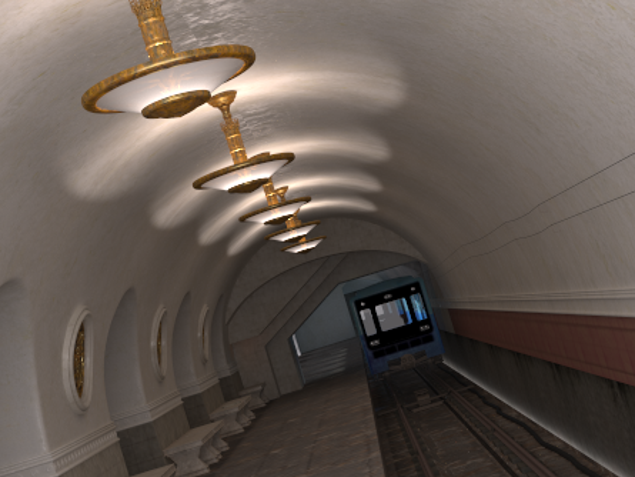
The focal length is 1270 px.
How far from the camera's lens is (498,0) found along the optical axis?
7.67 m

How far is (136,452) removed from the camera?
18514 millimetres

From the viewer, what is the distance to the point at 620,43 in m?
6.99

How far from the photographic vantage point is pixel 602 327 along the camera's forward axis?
12.3 m

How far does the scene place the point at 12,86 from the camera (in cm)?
826

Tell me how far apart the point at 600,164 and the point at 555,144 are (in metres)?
0.79

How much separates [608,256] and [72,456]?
6081 millimetres

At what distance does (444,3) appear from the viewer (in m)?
8.25

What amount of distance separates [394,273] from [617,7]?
44323 mm

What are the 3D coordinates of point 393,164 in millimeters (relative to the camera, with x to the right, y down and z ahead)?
(1059, -1024, 17814)

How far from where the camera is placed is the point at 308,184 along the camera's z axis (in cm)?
2221

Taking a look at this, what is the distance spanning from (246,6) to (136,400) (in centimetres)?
1065

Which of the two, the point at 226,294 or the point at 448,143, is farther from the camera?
the point at 226,294

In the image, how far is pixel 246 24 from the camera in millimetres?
9503

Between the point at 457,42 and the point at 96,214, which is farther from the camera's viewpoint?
the point at 96,214

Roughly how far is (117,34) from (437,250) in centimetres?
1828

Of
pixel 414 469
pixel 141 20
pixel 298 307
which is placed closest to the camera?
pixel 141 20

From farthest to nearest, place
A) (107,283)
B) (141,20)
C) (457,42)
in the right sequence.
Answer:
(107,283)
(457,42)
(141,20)

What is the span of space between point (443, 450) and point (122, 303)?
22.9ft

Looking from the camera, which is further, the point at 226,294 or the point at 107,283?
the point at 226,294

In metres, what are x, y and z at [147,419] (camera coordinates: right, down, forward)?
(-2.50, 2.66, 18.53)

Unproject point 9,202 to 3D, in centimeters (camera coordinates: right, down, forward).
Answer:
(-244, -29, 1004)

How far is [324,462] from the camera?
15.5m
